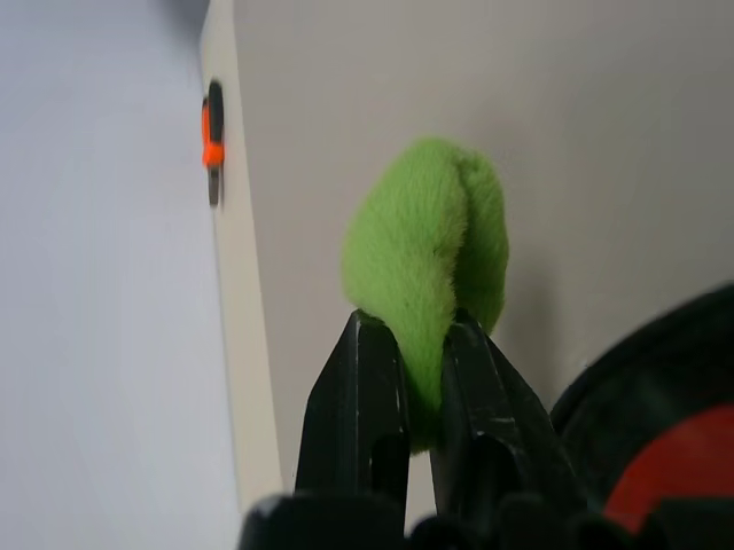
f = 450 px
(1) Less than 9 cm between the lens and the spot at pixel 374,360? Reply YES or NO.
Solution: YES
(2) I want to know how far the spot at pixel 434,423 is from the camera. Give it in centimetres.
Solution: 7.1 cm
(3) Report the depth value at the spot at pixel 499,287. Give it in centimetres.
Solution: 9.7 cm
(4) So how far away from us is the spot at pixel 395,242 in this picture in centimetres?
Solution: 7.8 cm
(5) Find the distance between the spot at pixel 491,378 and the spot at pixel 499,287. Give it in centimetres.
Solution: 3.4 cm
